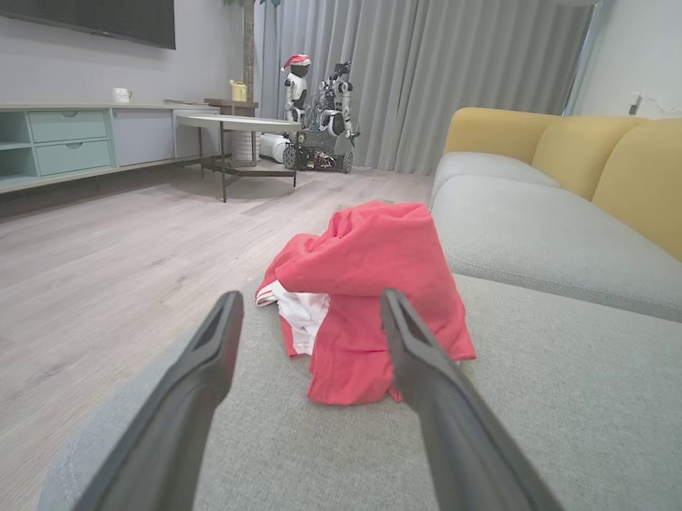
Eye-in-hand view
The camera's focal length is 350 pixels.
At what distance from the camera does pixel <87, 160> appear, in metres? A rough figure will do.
1.7 metres.
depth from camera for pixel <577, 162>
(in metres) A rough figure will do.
1.7 metres.
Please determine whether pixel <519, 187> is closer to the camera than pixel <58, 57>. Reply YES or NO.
YES.
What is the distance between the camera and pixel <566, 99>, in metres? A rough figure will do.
3.3 metres.
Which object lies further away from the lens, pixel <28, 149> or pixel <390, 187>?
Pixel <390, 187>.
